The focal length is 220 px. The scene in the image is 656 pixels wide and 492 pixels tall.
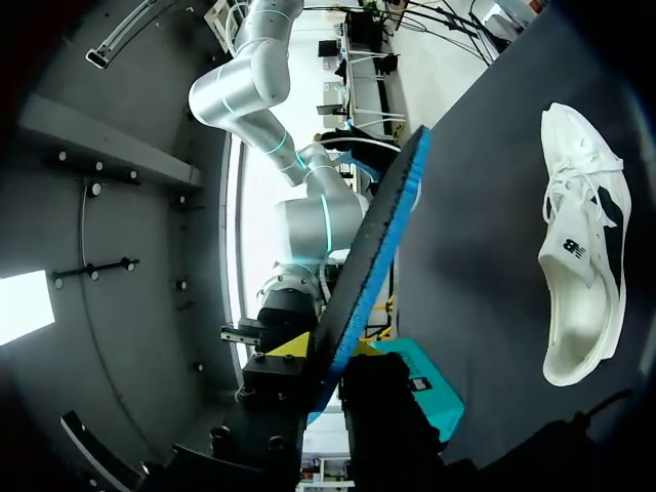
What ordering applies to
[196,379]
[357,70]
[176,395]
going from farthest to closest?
1. [357,70]
2. [196,379]
3. [176,395]

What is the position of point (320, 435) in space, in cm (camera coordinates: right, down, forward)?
(-8.3, 262.4, 226.3)

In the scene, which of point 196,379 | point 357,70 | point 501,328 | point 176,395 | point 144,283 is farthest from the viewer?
point 357,70

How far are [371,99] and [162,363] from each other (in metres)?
5.34

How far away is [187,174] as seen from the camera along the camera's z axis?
7.829ft

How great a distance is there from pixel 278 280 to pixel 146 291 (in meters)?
2.82

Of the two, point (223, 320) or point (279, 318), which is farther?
point (223, 320)

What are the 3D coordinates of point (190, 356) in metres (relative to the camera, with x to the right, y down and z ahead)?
(-2.229, 1.720, 2.731)

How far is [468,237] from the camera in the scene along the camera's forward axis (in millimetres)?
393

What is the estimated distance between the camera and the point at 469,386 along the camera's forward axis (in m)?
0.32

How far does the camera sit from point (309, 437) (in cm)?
221.9

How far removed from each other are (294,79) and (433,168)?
13.253 feet

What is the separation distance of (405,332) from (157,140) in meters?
3.34

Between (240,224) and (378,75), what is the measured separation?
3.73m

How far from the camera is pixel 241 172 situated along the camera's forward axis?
3255 millimetres

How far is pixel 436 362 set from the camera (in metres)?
0.50

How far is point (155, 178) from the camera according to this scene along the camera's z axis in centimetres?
191.1

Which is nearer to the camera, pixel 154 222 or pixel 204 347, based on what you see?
pixel 154 222

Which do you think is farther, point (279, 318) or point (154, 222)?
point (154, 222)

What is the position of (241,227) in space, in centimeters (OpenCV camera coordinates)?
(-137.6, -39.4, 331.6)

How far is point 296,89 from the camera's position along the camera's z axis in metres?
3.12

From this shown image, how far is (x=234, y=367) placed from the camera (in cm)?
310.1

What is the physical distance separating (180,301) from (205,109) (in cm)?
333.0
